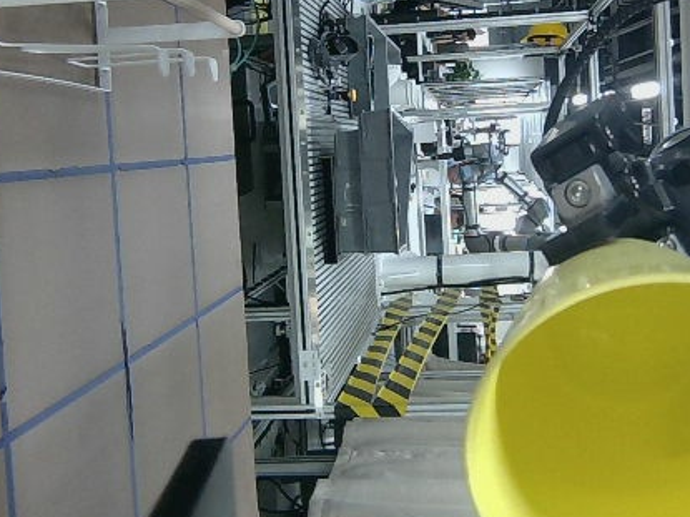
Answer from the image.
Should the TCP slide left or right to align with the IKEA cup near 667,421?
Right for the IKEA cup near 667,421.
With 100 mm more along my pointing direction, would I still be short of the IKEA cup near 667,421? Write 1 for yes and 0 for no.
0
